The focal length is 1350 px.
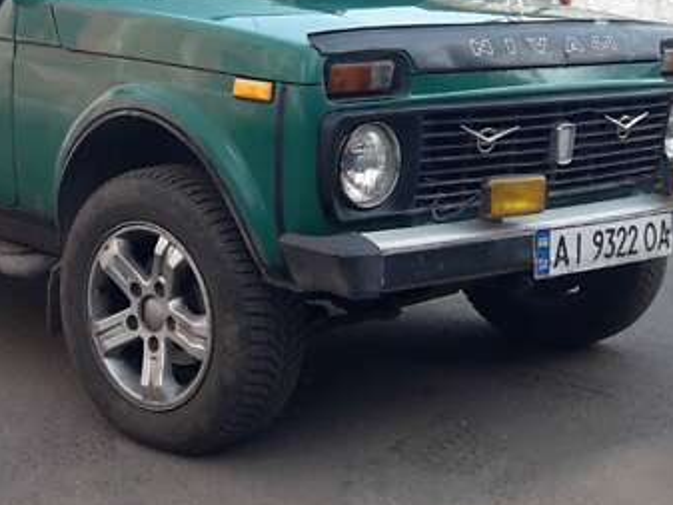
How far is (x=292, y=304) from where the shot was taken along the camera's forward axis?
147 inches

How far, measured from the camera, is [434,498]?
3.69 meters

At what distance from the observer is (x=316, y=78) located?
11.3 ft

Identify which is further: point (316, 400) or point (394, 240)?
point (316, 400)

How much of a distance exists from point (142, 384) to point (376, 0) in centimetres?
139

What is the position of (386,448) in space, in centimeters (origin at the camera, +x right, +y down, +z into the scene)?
(14, 57, 404)

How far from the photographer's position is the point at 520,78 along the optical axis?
3852mm

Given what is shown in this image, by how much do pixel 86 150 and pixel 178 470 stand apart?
3.37 ft

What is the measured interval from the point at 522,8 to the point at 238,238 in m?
1.31

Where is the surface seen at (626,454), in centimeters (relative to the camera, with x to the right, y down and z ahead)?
(84, 58, 406)

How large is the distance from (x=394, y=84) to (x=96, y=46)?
101cm

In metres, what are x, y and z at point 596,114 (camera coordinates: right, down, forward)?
(0.78, -0.42, 4.10)

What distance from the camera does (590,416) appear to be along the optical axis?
4393 millimetres

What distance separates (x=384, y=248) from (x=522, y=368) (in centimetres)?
160

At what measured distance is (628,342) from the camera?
5.28m

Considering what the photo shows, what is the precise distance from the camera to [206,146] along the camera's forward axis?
3.64m

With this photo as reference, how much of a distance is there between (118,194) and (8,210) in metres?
0.81

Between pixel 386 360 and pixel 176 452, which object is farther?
pixel 386 360

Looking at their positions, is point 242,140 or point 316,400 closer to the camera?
point 242,140

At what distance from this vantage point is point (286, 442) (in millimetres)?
4059

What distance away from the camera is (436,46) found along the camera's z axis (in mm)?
3656
